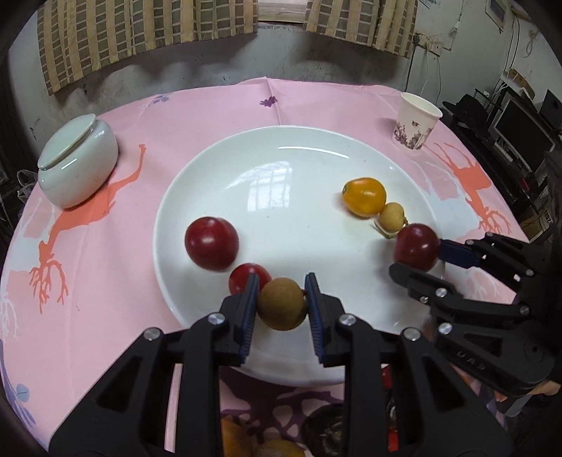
Prompt: what depth is the spot at pixel (232, 384) at
A: 25 cm B: 12 cm C: 5 cm D: 54 cm
Response: B

Prompt: Please tell me the depth of the spot at pixel (456, 188) as seen from the camera.
A: 24 cm B: 12 cm
Response: A

Prompt: Find the distance between the spot at pixel (215, 136) and the camera.
A: 26 cm B: 108 cm C: 53 cm
Response: A

Prompt: Which is farther from the spot the photo was taken from, the spot at pixel (350, 249) or the spot at pixel (436, 125)?
A: the spot at pixel (350, 249) B: the spot at pixel (436, 125)
Response: B

